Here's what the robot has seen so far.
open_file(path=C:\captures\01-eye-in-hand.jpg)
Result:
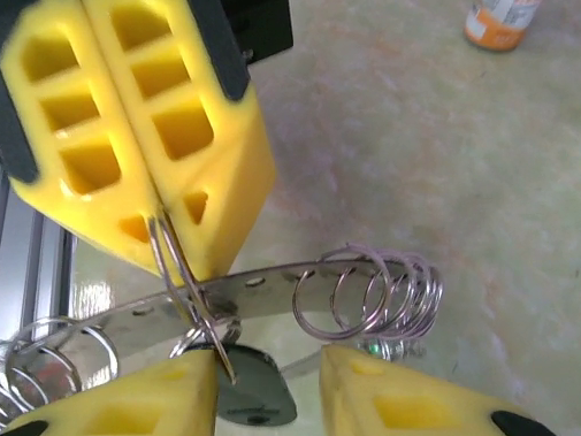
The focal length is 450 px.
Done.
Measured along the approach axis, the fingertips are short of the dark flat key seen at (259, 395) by 1.1cm.
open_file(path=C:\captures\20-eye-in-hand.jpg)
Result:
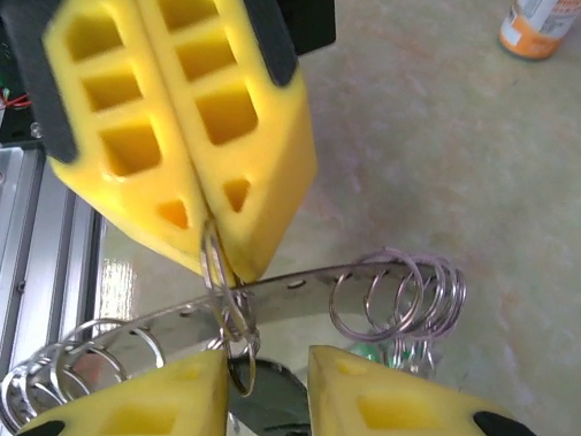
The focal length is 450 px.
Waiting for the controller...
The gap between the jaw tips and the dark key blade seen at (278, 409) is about 3.0cm.
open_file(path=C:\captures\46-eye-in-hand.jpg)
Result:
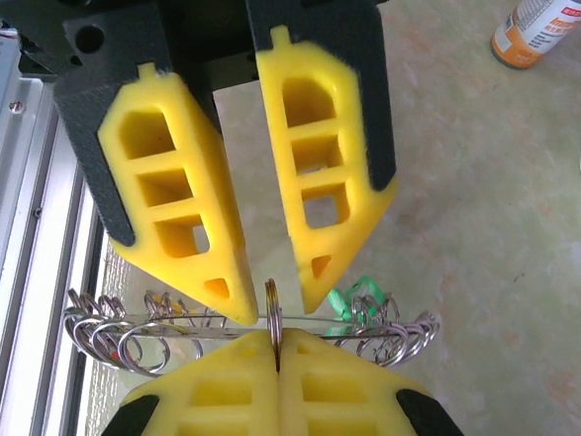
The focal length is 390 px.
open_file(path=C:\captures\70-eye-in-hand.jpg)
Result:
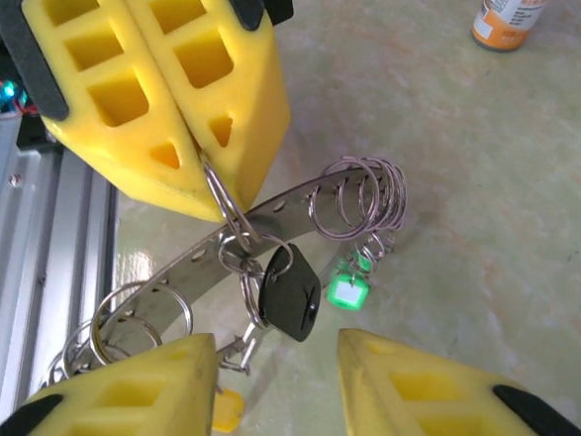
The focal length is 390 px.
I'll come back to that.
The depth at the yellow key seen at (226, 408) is 22.3cm.
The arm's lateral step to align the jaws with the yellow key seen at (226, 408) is 2.7cm left.
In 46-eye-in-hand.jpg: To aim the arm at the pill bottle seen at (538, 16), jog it 24.0cm right and 7.7cm up.
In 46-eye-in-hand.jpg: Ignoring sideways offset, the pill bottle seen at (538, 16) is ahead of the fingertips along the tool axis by 31.1cm.
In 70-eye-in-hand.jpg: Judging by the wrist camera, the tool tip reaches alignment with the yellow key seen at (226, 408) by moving down.
